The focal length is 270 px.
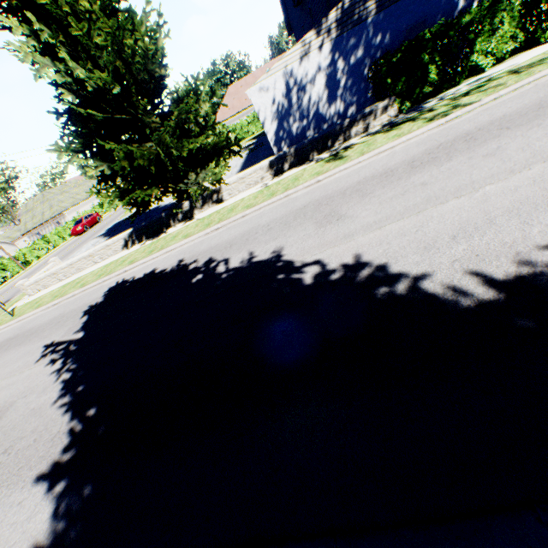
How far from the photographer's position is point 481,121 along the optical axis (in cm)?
689

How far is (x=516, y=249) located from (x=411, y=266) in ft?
3.82

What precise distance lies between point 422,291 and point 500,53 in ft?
39.1

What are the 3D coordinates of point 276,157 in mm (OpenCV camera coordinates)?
(123, -4799, 11250)

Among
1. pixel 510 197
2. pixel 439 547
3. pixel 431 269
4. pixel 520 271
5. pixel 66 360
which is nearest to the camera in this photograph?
pixel 439 547

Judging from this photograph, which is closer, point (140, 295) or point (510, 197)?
point (510, 197)

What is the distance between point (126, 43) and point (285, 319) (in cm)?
1150

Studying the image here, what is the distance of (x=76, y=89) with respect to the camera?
952cm

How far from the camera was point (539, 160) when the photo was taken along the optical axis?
4.53 meters

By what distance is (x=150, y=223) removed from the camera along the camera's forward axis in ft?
42.0

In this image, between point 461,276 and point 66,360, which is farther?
point 66,360

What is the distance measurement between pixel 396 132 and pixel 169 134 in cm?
865

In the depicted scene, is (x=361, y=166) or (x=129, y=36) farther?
(x=129, y=36)

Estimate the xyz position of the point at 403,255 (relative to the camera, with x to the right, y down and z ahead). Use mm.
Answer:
(1975, -280, 4172)

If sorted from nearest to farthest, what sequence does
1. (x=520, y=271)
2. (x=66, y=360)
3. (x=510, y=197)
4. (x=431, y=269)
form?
(x=520, y=271)
(x=431, y=269)
(x=510, y=197)
(x=66, y=360)

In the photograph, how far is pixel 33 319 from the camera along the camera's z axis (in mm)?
11258

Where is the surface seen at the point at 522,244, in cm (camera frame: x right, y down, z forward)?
(305, -36, 336)

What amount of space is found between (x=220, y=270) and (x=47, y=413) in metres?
4.32

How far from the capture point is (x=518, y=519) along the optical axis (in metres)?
1.73

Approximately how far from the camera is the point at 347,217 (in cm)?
598

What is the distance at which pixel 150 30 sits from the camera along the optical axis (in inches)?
378

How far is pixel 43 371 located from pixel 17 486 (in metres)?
3.48

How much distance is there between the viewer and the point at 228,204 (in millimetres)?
11594
